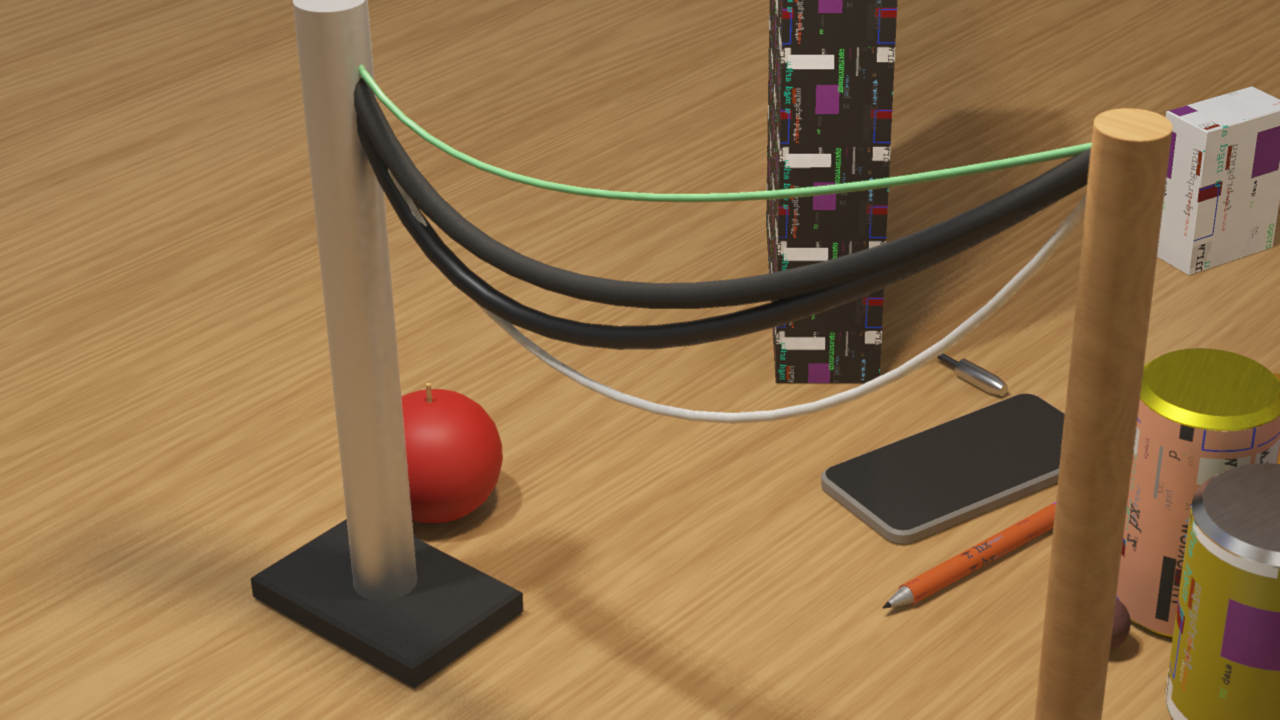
From the camera, how far is the box seen at (1221,180), in inches? A rough figure will do.
Answer:
50
Is the plug seen at (976,375) nearer to the point the photo was taken from than the spot at (469,138)?
Answer:
Yes
What distance separates the phone seen at (952,469) from the camera, in inches? A rough figure will do.
Answer:
44
From where this photo was taken, how far away is the pen seen at (973,558), in inches? A rough figure will do.
Answer:
41
